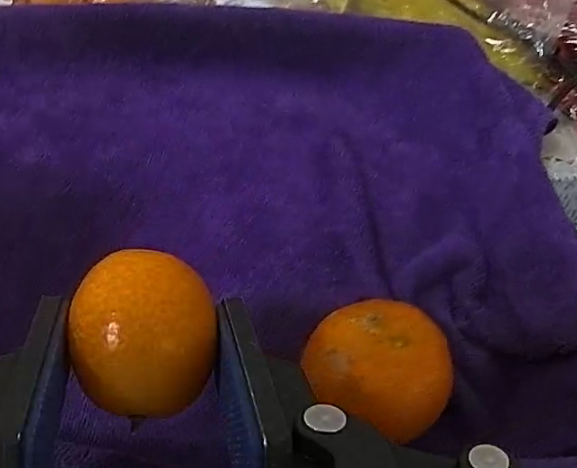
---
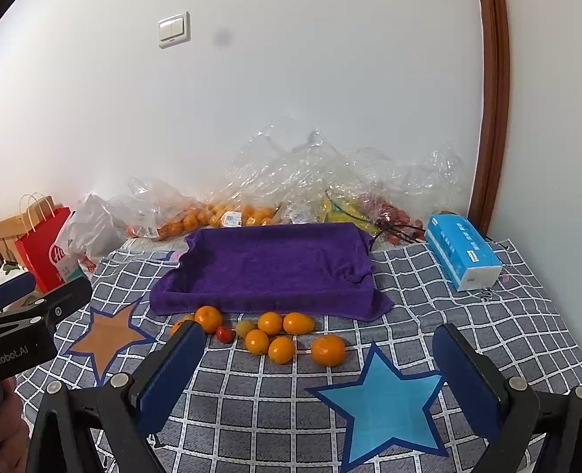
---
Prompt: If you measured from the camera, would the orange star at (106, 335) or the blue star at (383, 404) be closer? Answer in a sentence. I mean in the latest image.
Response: I'd say the blue star.

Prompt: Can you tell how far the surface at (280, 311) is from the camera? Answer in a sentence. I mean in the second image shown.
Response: Its depth is about 39.1cm.

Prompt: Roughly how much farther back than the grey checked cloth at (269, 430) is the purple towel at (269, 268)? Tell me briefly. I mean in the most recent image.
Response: Just about 25.4cm.

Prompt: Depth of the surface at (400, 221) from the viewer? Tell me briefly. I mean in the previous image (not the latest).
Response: Around 20.7cm.

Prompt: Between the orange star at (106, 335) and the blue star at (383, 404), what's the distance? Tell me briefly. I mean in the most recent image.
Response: 43.6cm

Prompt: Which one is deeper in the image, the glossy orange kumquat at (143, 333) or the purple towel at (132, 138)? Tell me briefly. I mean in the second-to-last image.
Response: Farther: the purple towel

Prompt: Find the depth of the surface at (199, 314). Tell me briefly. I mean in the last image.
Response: About 36.7cm from the camera.

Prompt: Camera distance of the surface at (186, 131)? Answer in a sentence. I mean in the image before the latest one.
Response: It's 22.8cm away.

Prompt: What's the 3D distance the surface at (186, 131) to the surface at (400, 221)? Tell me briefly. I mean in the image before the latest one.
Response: Around 9.7cm, point to point.

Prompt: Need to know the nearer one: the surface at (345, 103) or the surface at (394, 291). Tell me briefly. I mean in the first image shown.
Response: Looks like the surface at (394, 291).

